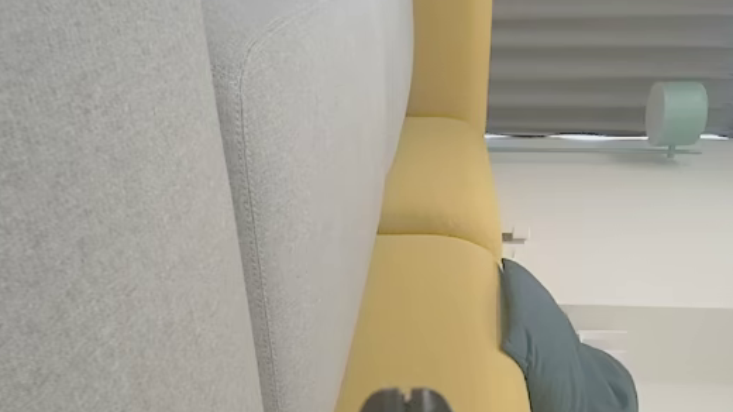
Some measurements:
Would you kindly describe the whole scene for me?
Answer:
The photo appears turned on its side and shows a close view of light grey upholstery with a stitched seam, next to yellow upholstered seating. Dark blue-grey cushions rest against the yellow seating. In the background there are pale walls, a grey pleated covering and a rounded pale green object.
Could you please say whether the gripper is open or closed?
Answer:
The gripper looks closed, or very nearly so.
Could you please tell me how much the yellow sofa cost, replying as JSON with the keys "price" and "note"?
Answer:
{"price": null, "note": "The price can't be told from the photo."}
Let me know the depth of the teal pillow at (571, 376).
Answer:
134 cm.
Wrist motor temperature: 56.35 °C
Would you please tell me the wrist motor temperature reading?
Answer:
The wrist motor temperature reads 56.35 °C.
